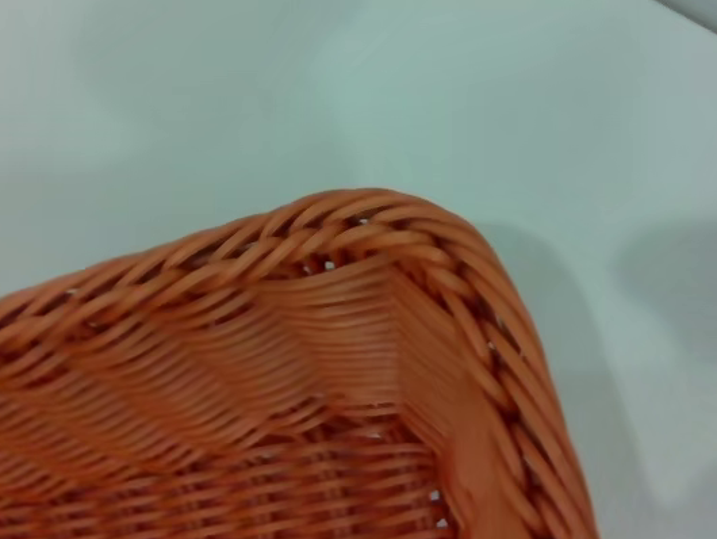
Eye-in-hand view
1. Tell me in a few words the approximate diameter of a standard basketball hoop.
About 46 cm (18 inches)
2. how far away is pixel x=267, y=54 from the table at x=181, y=58
I need it in centimeters. A rough figure will do. Write numbers in words.
Three centimetres
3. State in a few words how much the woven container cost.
Can't tell from the photo
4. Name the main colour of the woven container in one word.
Orange
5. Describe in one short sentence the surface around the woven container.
It is a smooth, plain, pale surface with soft shadows on it.
